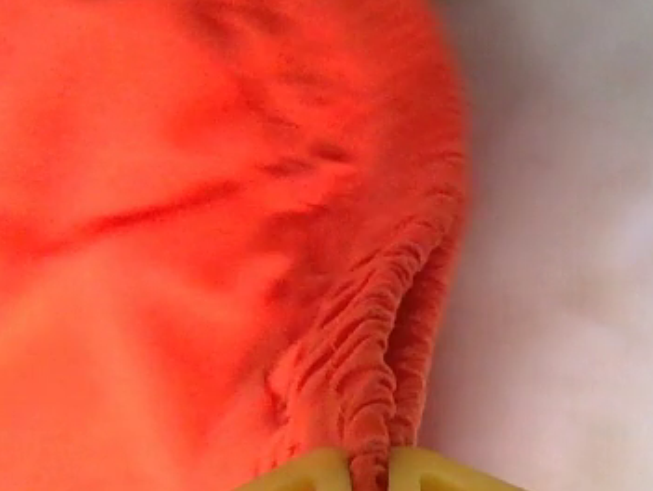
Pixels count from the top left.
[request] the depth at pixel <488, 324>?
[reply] 17.3 cm
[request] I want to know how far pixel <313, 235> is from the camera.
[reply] 18.1 cm
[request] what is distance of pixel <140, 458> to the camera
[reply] 22.9 cm
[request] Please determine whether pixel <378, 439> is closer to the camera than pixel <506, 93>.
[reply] yes
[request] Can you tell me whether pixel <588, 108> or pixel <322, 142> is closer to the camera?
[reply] pixel <588, 108>
